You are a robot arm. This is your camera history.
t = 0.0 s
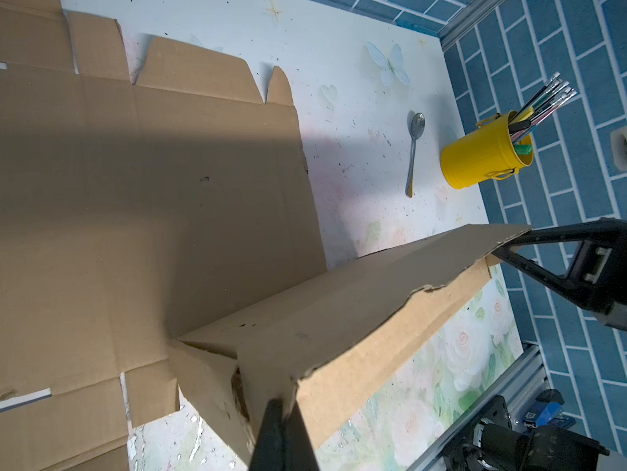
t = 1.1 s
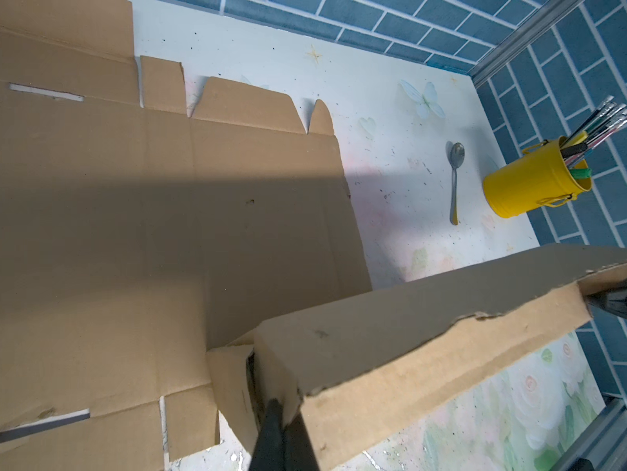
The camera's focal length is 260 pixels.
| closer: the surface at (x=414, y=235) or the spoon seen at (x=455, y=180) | The surface at (x=414, y=235) |
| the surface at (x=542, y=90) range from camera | 68 cm |
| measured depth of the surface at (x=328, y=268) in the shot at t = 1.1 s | 33 cm |
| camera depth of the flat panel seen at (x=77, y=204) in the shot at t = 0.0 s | 22 cm |
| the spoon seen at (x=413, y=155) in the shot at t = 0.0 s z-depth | 55 cm |
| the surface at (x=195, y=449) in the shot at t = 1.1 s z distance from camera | 20 cm |
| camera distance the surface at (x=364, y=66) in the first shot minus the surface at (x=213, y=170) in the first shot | 21 cm |
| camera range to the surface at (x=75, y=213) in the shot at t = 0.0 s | 22 cm |
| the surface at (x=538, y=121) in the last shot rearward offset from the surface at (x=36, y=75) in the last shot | 45 cm |
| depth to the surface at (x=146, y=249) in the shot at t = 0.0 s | 25 cm |
